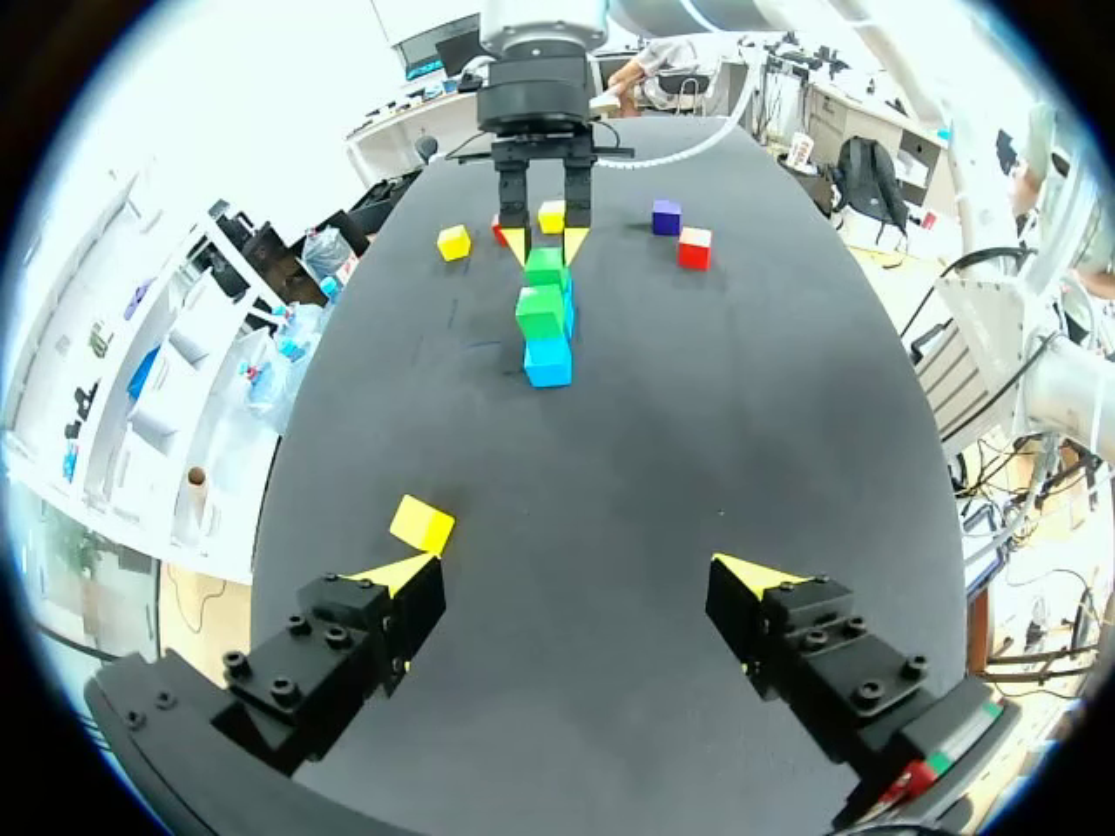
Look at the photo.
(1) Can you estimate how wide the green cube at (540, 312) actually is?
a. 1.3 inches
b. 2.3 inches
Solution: a. 1.3 inches
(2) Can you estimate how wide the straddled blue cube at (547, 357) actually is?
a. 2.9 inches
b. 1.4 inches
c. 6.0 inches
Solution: b. 1.4 inches
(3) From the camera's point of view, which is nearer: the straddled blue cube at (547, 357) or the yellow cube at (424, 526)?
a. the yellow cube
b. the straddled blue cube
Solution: a. the yellow cube
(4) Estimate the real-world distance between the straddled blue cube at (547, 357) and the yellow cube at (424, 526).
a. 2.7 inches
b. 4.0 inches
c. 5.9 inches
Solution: c. 5.9 inches
